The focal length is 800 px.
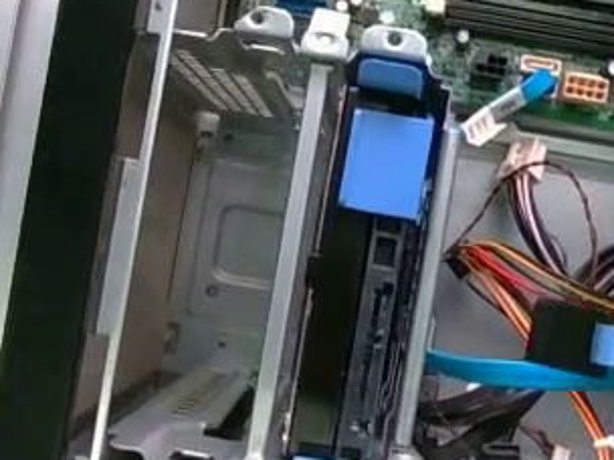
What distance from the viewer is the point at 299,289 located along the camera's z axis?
8.70 inches

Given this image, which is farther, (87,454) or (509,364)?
(509,364)

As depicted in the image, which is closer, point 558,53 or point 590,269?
point 590,269

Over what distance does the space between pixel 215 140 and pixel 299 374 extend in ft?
0.603

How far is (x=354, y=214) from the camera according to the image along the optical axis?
21.7cm

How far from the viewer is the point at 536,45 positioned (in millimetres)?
350

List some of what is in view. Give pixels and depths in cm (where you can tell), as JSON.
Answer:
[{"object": "disk", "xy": [374, 301], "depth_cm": 21.6}, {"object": "blue data cable", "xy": [497, 372]}, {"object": "silver drive cage", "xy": [205, 253], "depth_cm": 37.6}]

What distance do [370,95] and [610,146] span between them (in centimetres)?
18.8

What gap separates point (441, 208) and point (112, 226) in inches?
3.48

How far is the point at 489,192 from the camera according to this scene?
361 mm

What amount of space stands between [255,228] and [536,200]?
0.427ft

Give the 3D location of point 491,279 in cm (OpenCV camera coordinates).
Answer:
(7.2, 1.9, 30.6)

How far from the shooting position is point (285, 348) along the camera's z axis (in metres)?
0.219

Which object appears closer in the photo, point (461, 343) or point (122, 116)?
point (122, 116)

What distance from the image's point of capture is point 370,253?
0.217m

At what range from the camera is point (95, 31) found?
202 mm

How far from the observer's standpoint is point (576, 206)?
36.0 cm

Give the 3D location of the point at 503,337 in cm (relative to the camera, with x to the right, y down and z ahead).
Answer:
(9.1, 5.0, 36.4)
